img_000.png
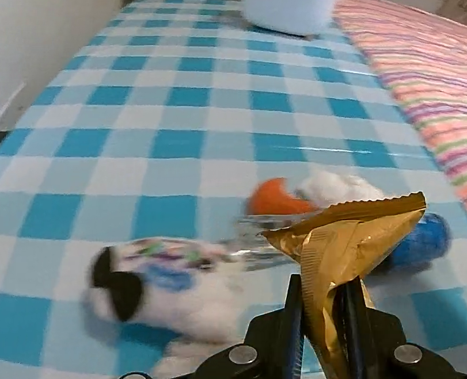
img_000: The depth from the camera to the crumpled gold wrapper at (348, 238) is 10.9 cm.
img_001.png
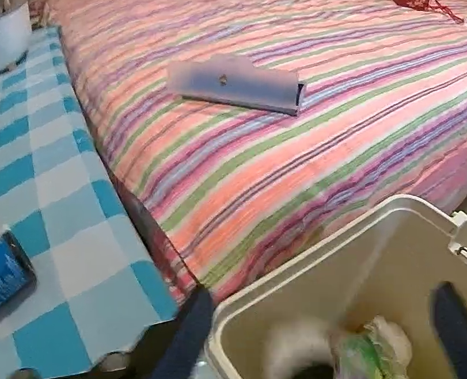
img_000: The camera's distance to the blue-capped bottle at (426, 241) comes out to 25.0 cm.
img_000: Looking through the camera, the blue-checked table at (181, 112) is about 44.0 cm away.
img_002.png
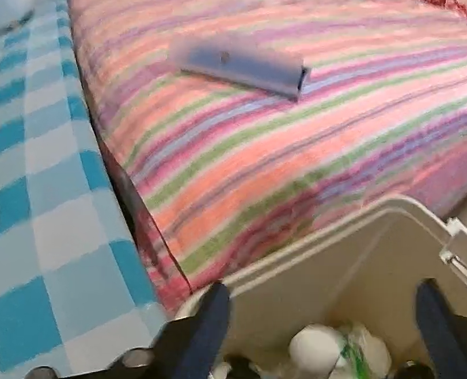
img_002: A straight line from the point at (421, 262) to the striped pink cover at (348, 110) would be 17.7 cm long.
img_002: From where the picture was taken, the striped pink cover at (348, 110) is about 35.4 cm away.
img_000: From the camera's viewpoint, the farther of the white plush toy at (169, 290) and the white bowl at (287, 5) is the white bowl.
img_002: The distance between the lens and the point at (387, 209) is 26.5 cm.
